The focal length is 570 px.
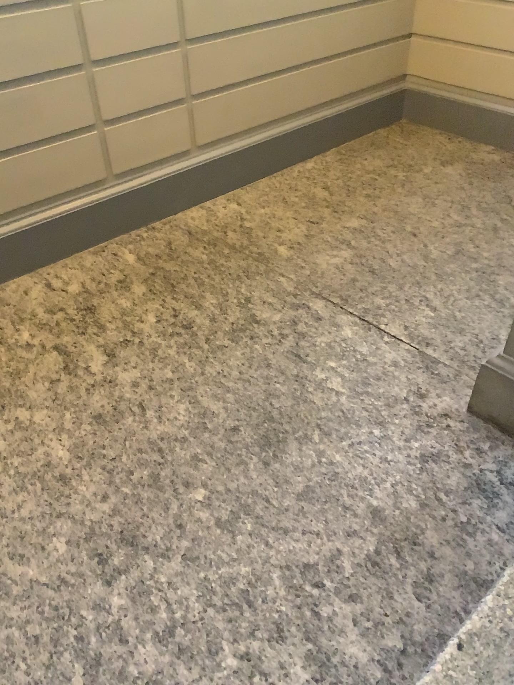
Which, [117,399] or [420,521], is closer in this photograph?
[420,521]

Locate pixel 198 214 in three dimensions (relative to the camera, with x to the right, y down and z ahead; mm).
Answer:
(-369, -773, 3629)

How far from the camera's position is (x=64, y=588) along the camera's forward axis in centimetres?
174

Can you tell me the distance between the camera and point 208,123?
3.57 m

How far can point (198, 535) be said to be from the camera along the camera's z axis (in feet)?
6.12

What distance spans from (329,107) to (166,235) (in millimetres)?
1734

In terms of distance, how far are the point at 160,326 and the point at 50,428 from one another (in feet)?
2.39

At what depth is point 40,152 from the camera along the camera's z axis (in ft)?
9.55

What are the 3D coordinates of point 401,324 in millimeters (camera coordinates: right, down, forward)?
(693, -54, 2707)

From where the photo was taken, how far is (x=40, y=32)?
2.64 meters

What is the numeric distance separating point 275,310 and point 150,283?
0.71 metres

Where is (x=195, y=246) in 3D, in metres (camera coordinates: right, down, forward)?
(-0.35, -0.52, 3.32)

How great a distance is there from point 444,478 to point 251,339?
1057mm

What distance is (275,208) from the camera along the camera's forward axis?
3670mm

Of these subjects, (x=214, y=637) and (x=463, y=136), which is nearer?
(x=214, y=637)

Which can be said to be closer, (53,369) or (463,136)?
(53,369)

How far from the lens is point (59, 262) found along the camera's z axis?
3.19m

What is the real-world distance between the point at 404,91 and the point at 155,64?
241 cm

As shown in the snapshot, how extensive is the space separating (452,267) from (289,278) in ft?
2.90

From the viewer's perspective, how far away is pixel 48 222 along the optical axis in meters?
3.08

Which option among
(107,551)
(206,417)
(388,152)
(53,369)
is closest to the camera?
(107,551)

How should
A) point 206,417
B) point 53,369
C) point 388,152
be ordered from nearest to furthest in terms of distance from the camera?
point 206,417 < point 53,369 < point 388,152

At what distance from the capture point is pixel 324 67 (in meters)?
4.03
